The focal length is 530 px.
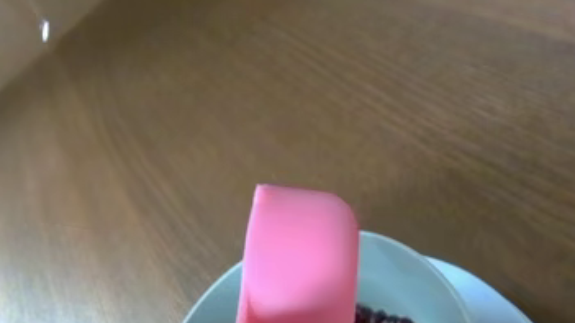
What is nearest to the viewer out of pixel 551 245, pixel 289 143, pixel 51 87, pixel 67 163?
pixel 551 245

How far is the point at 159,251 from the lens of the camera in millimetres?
388

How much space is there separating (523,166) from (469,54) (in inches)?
4.14

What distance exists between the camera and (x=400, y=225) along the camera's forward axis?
30.3cm

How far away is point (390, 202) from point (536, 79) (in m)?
0.11

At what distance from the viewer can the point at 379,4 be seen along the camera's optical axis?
46.2 centimetres

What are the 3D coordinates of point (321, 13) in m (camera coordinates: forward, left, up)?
(0.497, -0.030, 0.132)

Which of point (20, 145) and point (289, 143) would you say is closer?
point (289, 143)

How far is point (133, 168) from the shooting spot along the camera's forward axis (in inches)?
19.12

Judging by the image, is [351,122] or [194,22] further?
[194,22]

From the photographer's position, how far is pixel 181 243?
38.3cm

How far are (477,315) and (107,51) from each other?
634 mm

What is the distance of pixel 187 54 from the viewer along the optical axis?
1.911ft

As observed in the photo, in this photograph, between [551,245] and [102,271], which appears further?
[102,271]

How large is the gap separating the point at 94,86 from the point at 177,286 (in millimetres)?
393

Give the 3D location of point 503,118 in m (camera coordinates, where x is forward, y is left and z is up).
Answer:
(0.319, -0.123, 0.024)

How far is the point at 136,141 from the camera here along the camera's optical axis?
51.2 cm

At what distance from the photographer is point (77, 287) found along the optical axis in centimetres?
40.8

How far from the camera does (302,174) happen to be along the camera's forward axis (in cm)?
36.8

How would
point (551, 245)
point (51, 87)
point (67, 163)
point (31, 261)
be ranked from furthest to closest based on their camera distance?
point (51, 87)
point (67, 163)
point (31, 261)
point (551, 245)

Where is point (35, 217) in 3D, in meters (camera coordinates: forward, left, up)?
(0.519, 0.258, -0.057)

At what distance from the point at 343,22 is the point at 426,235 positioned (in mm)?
240

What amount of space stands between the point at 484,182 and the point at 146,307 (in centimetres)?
22.9
